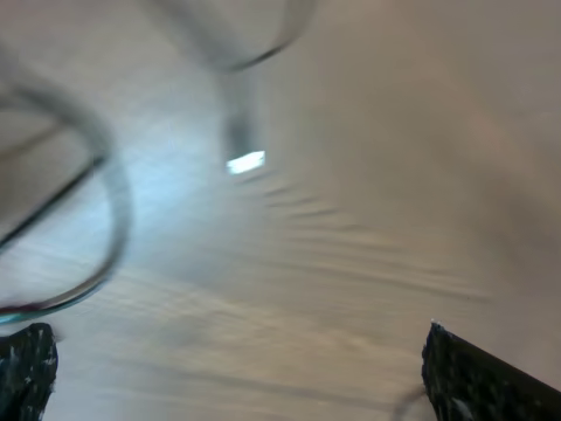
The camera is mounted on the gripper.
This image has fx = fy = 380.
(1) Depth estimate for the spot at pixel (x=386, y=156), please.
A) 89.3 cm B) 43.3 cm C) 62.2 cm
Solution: B) 43.3 cm
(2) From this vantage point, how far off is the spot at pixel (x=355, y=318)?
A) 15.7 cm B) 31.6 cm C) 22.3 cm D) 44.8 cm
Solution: D) 44.8 cm
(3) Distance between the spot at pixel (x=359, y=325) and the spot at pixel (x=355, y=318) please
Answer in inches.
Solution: 0.5 in
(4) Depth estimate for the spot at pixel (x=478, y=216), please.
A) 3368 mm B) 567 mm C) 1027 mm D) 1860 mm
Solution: B) 567 mm
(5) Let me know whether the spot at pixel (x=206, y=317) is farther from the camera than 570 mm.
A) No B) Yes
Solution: A) No
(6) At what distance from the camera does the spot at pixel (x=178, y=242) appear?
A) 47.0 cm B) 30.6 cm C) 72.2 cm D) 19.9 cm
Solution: B) 30.6 cm
